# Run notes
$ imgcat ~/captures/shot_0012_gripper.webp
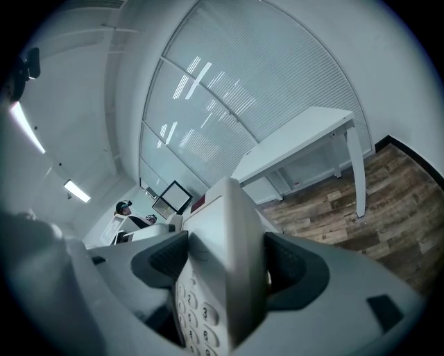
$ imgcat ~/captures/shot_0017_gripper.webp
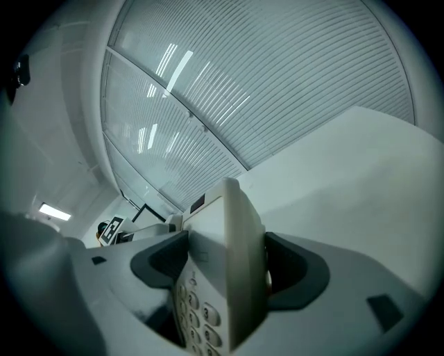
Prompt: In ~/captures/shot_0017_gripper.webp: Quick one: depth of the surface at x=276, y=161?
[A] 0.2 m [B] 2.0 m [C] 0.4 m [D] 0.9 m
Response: [C] 0.4 m

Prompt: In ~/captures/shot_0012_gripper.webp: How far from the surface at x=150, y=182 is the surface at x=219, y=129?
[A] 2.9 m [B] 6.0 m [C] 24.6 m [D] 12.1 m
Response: [A] 2.9 m

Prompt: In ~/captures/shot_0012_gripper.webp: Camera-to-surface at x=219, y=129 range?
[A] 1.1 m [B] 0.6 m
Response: [A] 1.1 m

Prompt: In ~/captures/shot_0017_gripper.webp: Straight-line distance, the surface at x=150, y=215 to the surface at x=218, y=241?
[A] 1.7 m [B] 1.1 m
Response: [A] 1.7 m

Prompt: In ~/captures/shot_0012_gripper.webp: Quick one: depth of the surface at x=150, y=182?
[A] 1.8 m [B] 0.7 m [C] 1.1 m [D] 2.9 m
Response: [D] 2.9 m

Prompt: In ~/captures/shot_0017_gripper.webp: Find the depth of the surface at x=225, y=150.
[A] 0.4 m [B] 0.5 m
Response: [B] 0.5 m

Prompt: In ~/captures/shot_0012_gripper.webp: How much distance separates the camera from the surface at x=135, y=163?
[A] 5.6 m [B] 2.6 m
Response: [B] 2.6 m

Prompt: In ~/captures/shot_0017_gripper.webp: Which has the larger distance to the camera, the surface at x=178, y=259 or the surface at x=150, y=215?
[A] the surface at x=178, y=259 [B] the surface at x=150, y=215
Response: [B] the surface at x=150, y=215

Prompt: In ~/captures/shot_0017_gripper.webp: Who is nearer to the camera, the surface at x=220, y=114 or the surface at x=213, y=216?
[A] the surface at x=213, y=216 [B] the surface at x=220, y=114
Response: [A] the surface at x=213, y=216

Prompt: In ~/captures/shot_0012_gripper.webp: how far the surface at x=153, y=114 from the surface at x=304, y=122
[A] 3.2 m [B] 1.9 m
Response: [B] 1.9 m

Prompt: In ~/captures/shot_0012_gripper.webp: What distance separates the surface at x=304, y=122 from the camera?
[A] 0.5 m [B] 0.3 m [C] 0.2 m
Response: [A] 0.5 m

